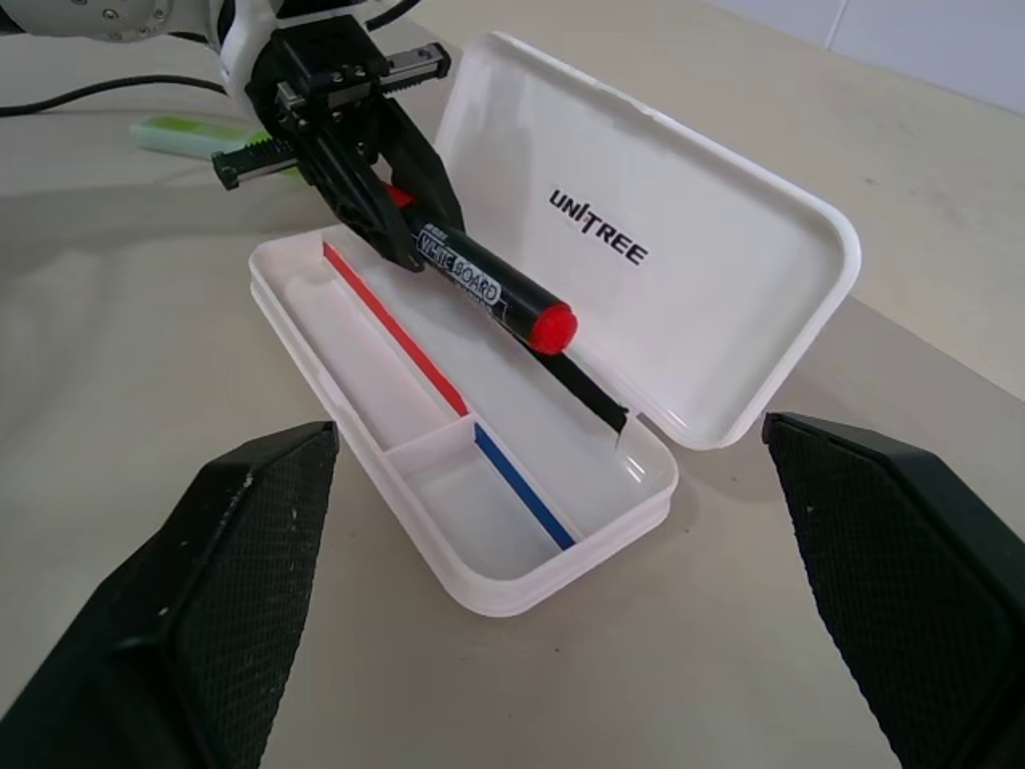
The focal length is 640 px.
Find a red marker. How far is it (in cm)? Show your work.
Location: (538, 319)
Opposite edges: (464, 291), (490, 252)
Span in the image = √((490 - 464)² + (291 - 252)²) = 47 px
Physical span ≈ 1.6 cm
Depth = focal length × physical span / span in the image = 640 × 1.6 / 47 = 21.8 cm
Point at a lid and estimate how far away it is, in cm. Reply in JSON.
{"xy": [699, 268], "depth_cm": 19.8}
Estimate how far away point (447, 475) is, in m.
0.216
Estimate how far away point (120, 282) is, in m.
0.278
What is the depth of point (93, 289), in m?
0.274
